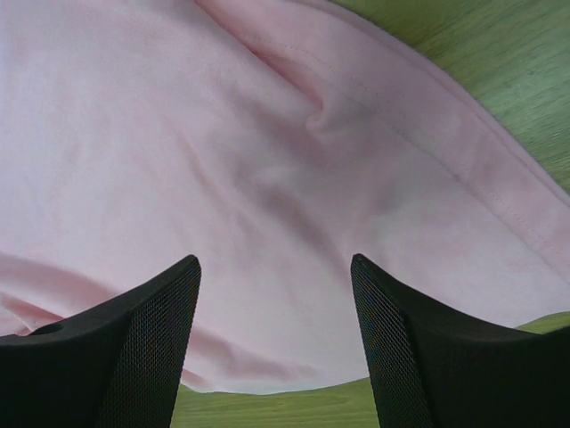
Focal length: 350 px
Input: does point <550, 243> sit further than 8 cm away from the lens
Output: yep
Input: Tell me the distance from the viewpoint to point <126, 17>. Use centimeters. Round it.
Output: 16 cm
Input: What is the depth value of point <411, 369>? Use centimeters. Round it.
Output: 8 cm
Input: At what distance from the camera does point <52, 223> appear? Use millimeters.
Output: 262 mm
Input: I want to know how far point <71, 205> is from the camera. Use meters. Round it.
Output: 0.24 m
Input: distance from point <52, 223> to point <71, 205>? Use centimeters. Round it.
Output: 4 cm
